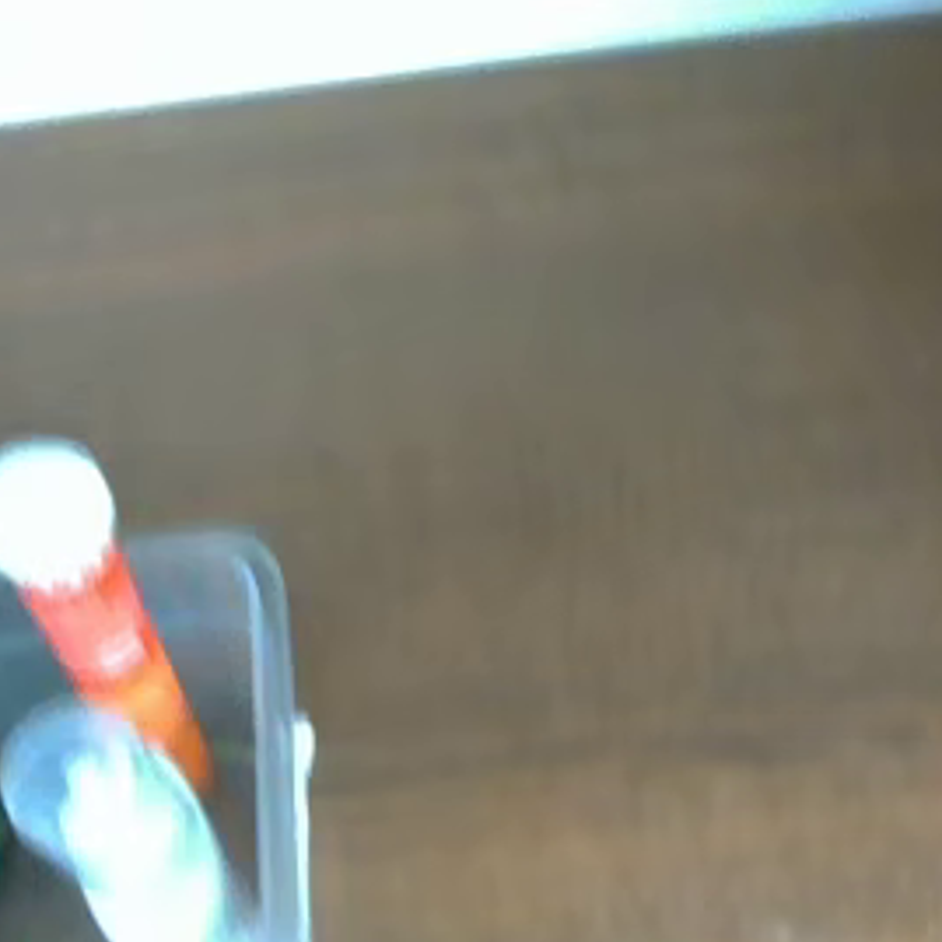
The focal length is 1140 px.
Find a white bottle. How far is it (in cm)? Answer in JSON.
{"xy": [110, 817], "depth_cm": 24.2}
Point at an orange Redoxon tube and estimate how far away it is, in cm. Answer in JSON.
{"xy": [33, 499], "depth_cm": 27.5}
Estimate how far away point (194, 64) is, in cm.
58.6
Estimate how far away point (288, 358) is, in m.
0.50
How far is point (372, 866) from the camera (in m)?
0.37
